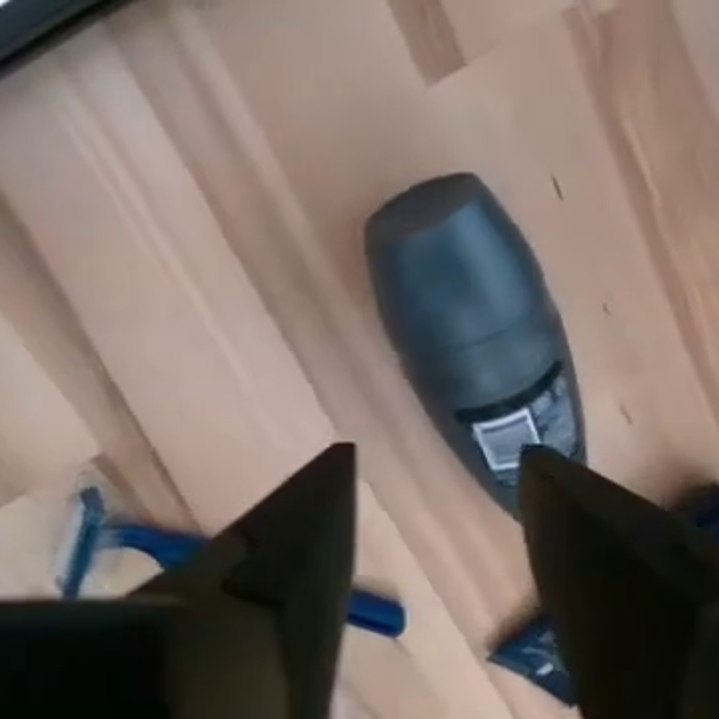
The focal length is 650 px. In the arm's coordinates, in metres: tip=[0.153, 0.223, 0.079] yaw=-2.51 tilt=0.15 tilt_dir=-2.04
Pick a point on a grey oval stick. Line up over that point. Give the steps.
Grey oval stick: pixel (476, 340)
Spot straight below the gripper: (375, 344)
Error right in the image ~ 0.019 m
Error up in the image ~ 0.011 m
Image right, in the arm's axes = (cos(yaw), sin(yaw)) = (cos(-2.51), sin(-2.51)) = (-0.807, -0.590)
Image up, in the arm's axes = (-sin(yaw), cos(yaw)) = (0.590, -0.807)
Move = error right * image right + error up * image up = 0.019 * (-0.807, -0.590) + 0.011 * (0.590, -0.807) = (-0.009, -0.020) m
Target = tip + move = (0.153, 0.223) + (-0.009, -0.020) = (0.144, 0.203) m
Distance to move = sqrt((-0.009)**2 + (-0.020)**2) = 0.022 m
Lined up before the move (within 0.02 m)? 0.022 >= 0.02, so no
